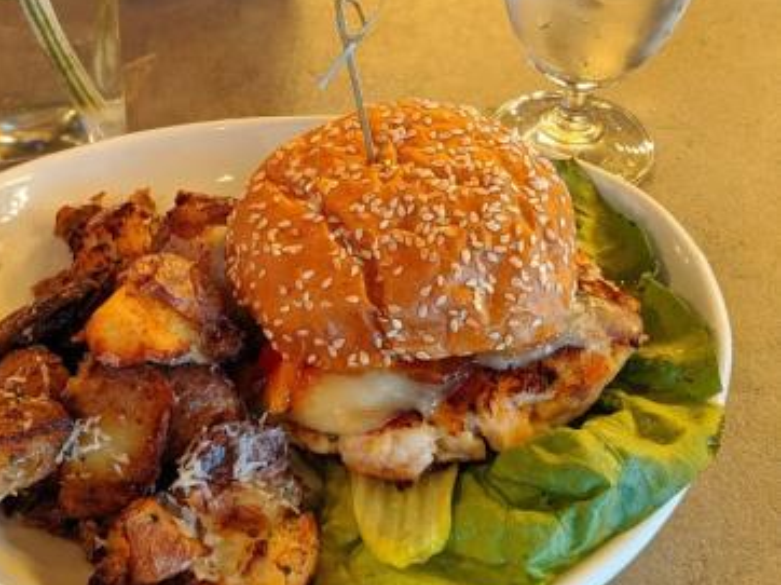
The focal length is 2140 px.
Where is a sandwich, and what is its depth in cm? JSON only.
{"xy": [421, 290], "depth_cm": 64.9}
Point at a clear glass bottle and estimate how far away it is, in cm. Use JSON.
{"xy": [18, 3], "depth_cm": 78.0}
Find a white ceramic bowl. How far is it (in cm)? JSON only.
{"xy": [44, 566], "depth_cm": 64.3}
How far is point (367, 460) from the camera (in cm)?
64.8
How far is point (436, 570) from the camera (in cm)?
63.5
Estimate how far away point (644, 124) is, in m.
0.842
